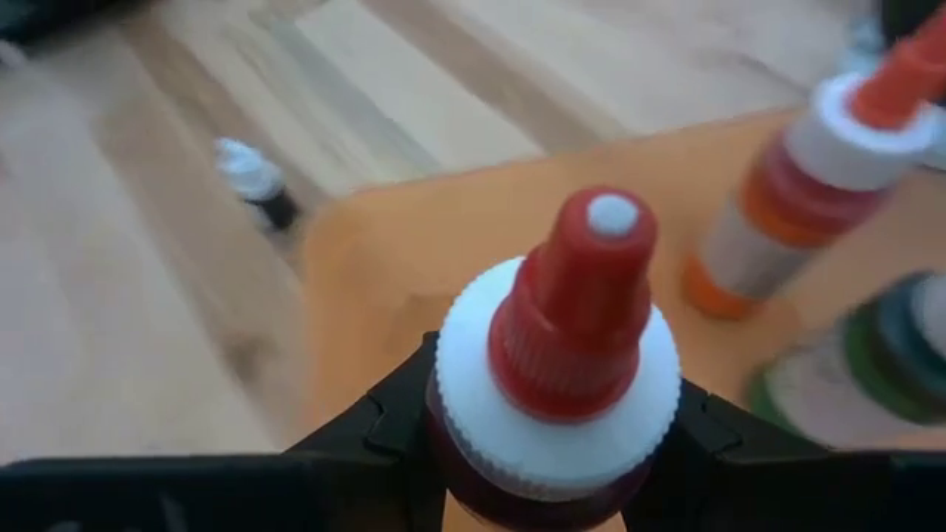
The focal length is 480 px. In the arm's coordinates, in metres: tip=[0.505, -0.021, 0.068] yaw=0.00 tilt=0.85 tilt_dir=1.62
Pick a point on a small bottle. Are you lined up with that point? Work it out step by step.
Small bottle: at (829, 167)
Going straight down, the gripper lands at: (521, 353)
Offset right in the picture ~ 0.080 m
Offset up in the picture ~ 0.046 m
Picture right, in the arm's axes = (cos(yaw), sin(yaw)) = (cos(0.00), sin(0.00)) = (1.000, 0.000)
Picture up, in the arm's axes = (-sin(yaw), cos(yaw)) = (0.000, 1.000)
Move = offset right * picture right + offset up * picture up = 0.080 * (1.000, 0.000) + 0.046 * (0.000, 1.000) = (0.080, 0.046) m
Target = tip + move = (0.505, -0.021) + (0.080, 0.046) = (0.585, 0.025) m
Distance to move = sqrt(0.080**2 + 0.046**2) = 0.092 m
Lined up (within 0.02 m)? 0.092 >= 0.02, so no
